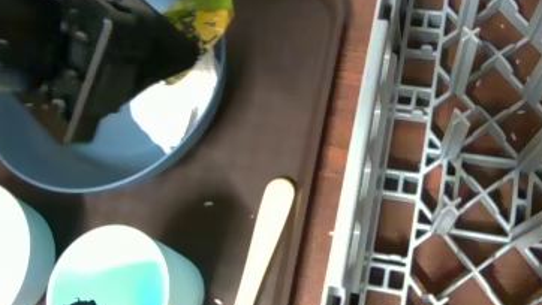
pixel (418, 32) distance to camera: 37 centimetres
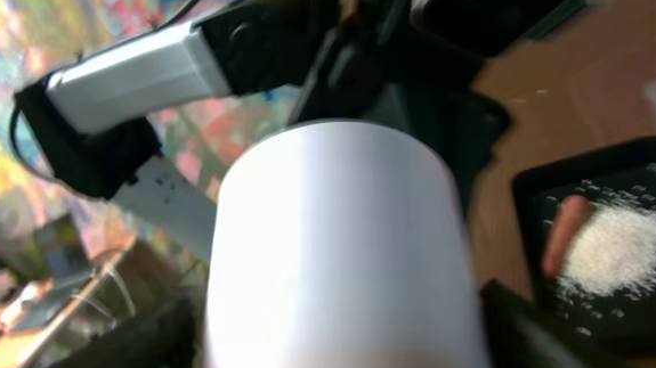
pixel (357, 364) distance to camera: 7 centimetres
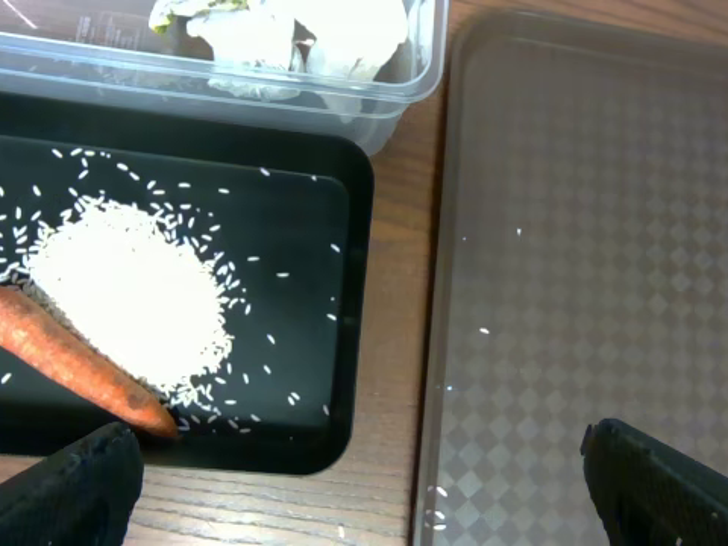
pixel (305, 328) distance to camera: 30 centimetres
